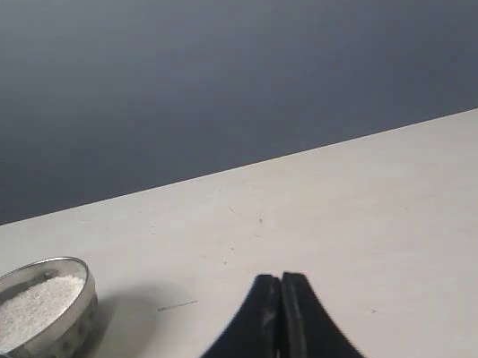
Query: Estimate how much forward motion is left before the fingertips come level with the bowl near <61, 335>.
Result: 8.2 in.
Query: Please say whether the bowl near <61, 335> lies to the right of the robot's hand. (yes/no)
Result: No.
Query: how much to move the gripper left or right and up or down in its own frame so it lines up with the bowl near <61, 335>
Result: Left 7.3 in / down 6.9 in.
